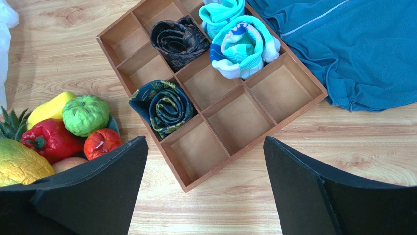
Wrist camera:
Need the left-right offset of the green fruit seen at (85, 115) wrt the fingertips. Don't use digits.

left: one hundred ninety-six millimetres

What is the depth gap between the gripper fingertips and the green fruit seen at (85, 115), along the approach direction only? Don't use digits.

one hundred thirty-six millimetres

